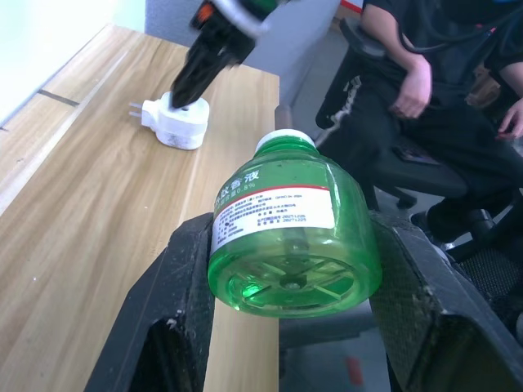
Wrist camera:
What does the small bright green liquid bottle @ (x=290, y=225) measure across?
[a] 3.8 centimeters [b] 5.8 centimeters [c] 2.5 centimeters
[a] 3.8 centimeters
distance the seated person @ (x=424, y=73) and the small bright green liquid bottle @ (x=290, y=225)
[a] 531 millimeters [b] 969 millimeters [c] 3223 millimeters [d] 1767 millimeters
[b] 969 millimeters
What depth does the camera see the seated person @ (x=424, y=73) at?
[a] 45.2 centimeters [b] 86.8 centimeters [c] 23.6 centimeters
[b] 86.8 centimeters
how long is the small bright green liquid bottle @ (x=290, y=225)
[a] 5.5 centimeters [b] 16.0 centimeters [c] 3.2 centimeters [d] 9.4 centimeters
[a] 5.5 centimeters
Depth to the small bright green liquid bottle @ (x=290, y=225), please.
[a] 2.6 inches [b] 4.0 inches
[a] 2.6 inches
